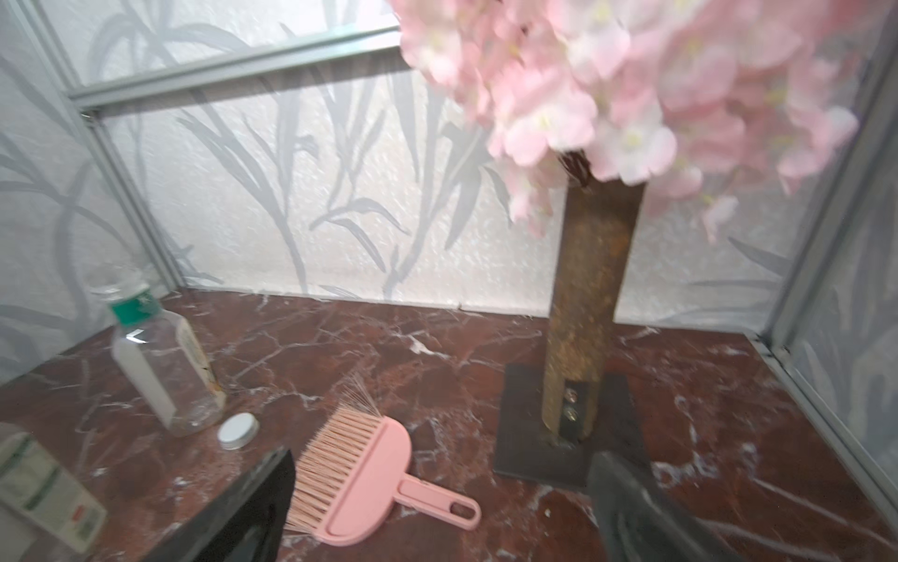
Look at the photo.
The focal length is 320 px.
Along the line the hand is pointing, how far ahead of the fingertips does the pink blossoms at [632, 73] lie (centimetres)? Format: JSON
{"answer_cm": 9.4}
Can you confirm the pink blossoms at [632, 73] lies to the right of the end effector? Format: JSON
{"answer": true}
